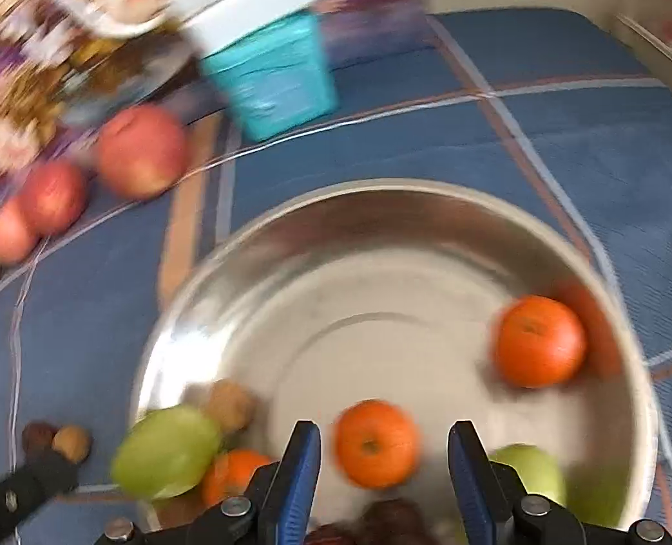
In this picture, how far from the camera is the steel dish seen at <383, 204>?
Around 7.8 inches.

Where along the depth axis is the small brown nut-like fruit seen at <230, 403>, counting from the camera?
Estimated at 6.9 inches.

What's the spatial distance between the spot at <632, 50> and the small brown nut-like fruit seen at <230, 403>?
Close to 21.1 inches.

whats closer to the camera the spot at <509, 82> or the spot at <632, 50>
That would be the spot at <509, 82>.

